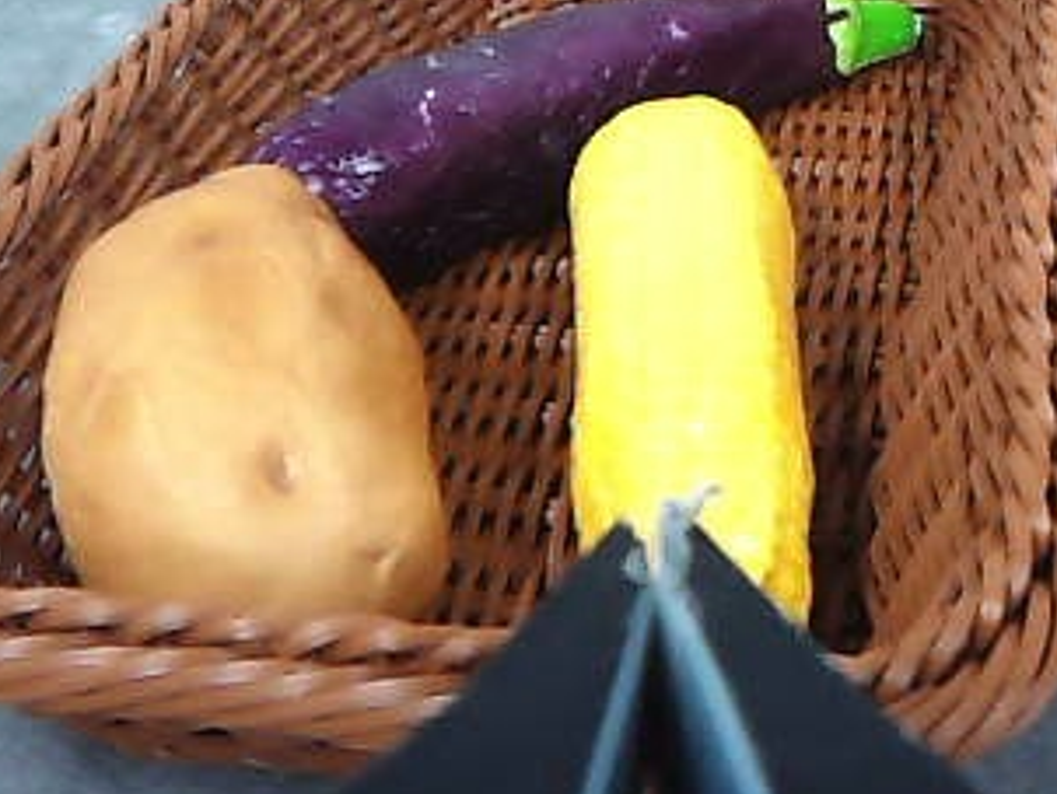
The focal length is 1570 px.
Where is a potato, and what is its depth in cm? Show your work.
Pixel: (239, 463)
Edges: (48, 398), (423, 387)
Size in the image = √((423 - 48)² + (398 - 387)²) = 375 px
Physical size ≈ 5.5 cm
Depth = focal length × physical size / size in the image = 1570 × 5.5 / 375 = 23.0 cm
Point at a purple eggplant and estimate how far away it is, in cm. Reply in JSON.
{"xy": [442, 159], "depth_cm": 30.5}
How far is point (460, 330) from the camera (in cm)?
31.4
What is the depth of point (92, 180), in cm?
29.2
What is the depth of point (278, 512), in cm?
22.1
